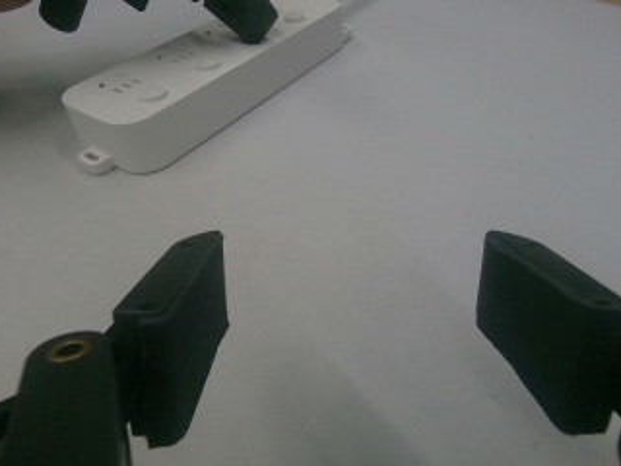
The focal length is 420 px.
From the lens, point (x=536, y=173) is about 210 mm away.
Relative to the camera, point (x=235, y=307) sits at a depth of 162 mm.
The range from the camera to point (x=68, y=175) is 225 mm.
